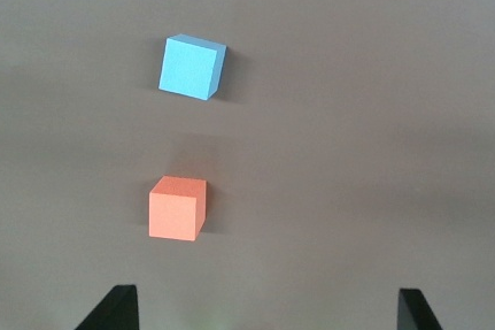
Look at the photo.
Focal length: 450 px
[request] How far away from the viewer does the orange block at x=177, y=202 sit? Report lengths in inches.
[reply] 22 in
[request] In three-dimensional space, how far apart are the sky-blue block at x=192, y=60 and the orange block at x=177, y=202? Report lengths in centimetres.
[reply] 18 cm
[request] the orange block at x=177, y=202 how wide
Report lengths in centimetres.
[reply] 7 cm
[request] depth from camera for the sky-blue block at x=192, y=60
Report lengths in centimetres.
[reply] 51 cm
